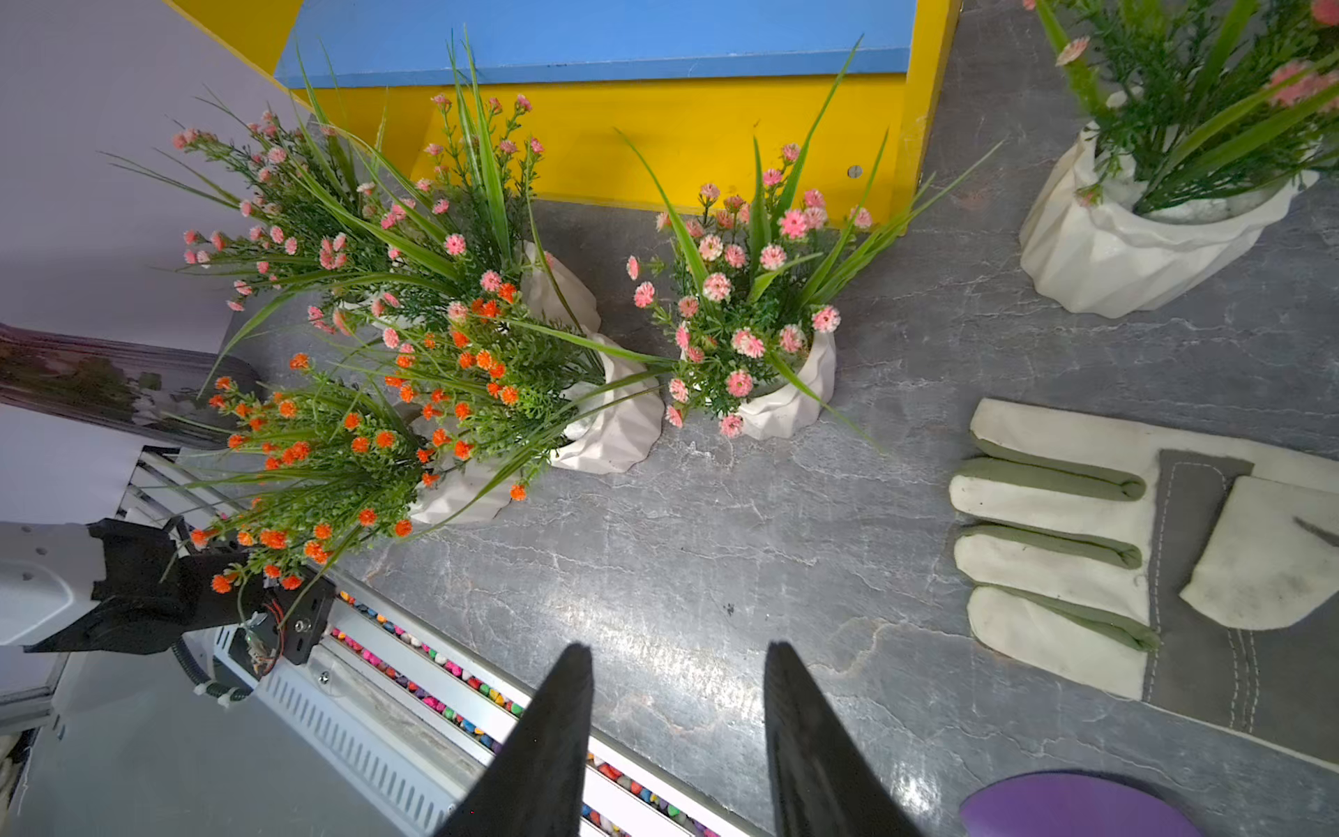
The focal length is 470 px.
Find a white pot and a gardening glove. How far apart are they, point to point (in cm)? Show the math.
White pot: at (1109, 263), depth ≈ 23.2 cm
Gardening glove: at (1095, 498), depth ≈ 25.3 cm
Offset in the image plane ≈ 11.3 cm
Depth offset = 25.3 - 23.2 = 2.1 cm
Straight-line distance = √(offset in the image plane² + depth offset²) = √(11.3² + 2.1²) = 11.5 cm
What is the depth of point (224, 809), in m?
0.435
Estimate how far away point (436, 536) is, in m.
0.412
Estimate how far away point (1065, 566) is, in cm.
25.0
